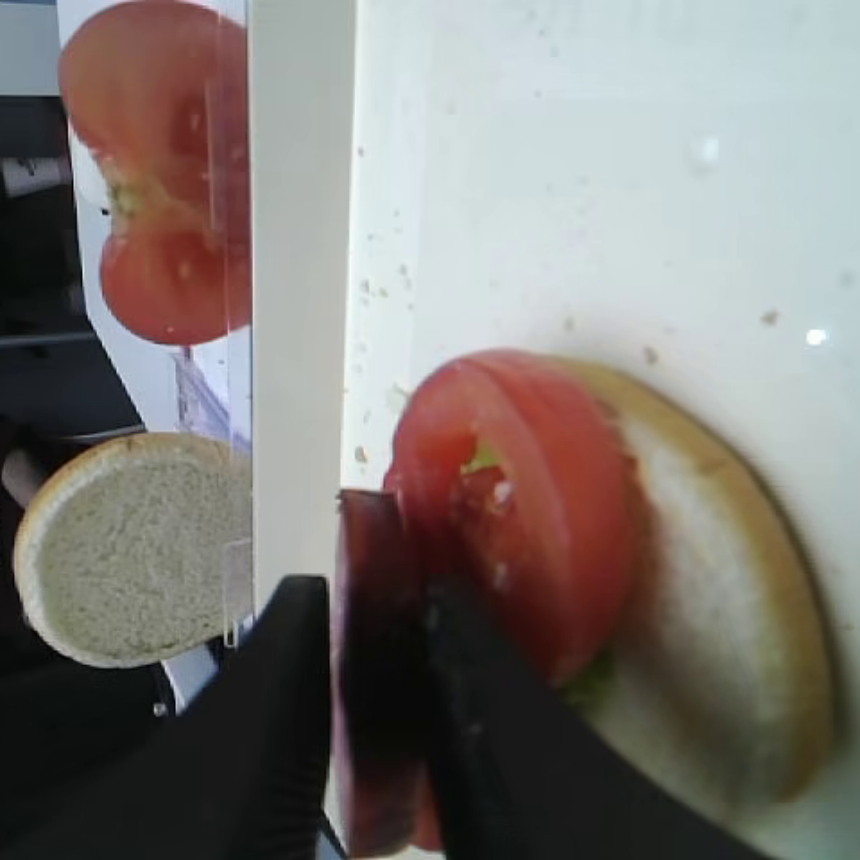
tcp to the red tomato slice at pixel (536, 502) along the approach axis, how far
Answer: ~0.7 centimetres.
Please report the left/right offset of the red tomato slice at pixel (536, 502) from the gripper.
Answer: Right by 2.2 centimetres.
How far is the dark pinkish meat patty at pixel (378, 717) from the end effector fingertips?
Answer: ~1.4 centimetres.
